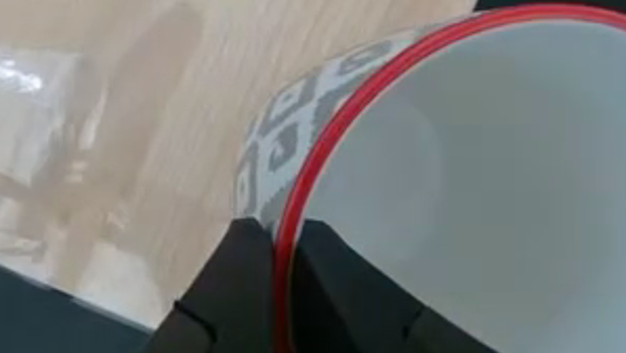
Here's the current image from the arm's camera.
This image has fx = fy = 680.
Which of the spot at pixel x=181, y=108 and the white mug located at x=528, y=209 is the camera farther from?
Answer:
My answer is the spot at pixel x=181, y=108.
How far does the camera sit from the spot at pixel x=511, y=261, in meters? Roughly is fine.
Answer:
Its depth is about 0.16 meters.
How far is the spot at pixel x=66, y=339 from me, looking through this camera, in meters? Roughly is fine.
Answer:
Somewhere near 0.29 meters.
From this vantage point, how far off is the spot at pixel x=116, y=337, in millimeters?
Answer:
It's about 292 millimeters away.
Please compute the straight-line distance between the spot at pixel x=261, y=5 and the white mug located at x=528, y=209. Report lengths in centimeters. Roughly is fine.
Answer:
15 centimeters
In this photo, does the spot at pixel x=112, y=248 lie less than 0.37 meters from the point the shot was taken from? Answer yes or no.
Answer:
Yes.
